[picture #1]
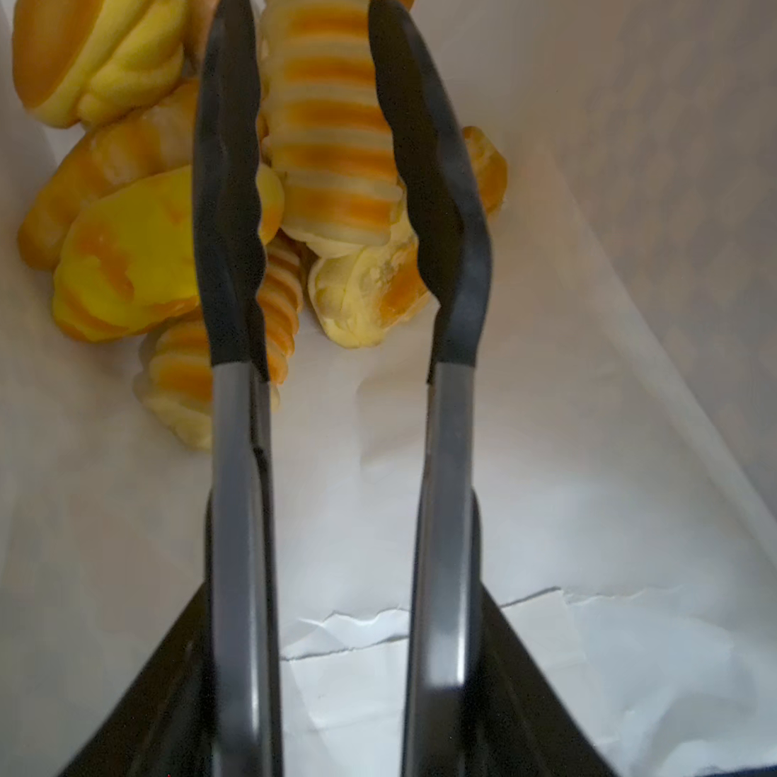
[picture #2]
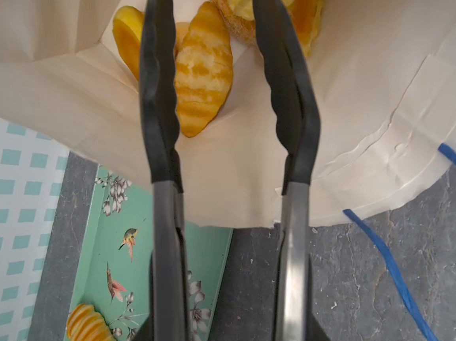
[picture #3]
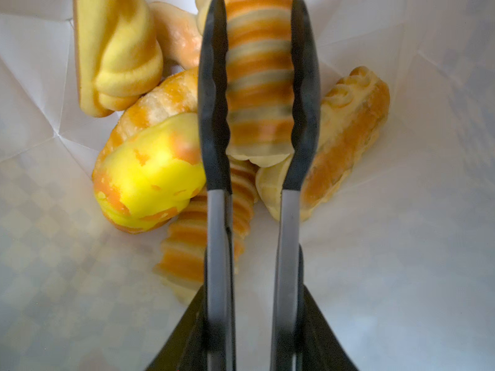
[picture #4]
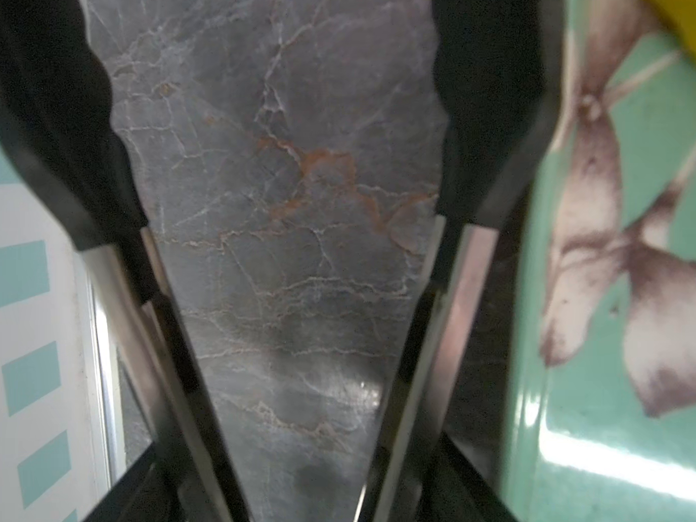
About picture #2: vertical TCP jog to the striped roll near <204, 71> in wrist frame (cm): up by 5.6
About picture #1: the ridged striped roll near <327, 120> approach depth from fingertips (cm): 15.5
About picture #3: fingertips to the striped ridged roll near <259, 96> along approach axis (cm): 5.9
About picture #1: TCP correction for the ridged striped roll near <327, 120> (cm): left by 0.2, up by 7.5
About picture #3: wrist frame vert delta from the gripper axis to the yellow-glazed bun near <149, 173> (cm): up by 2.9
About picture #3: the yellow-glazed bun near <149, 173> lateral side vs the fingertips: left
